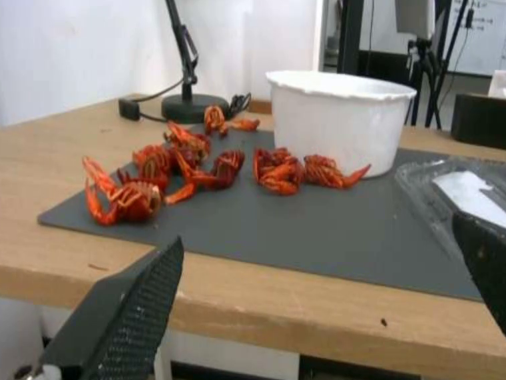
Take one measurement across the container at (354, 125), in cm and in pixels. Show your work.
True size ≈ 18.0 cm
Opposite edges: (272, 111), (400, 134)
Apparent size = sqrt((400 - 272)^2 + (134 - 111)^2) = 130 px
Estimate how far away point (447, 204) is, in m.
0.344
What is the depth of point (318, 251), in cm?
29.3
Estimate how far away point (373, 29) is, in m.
2.523
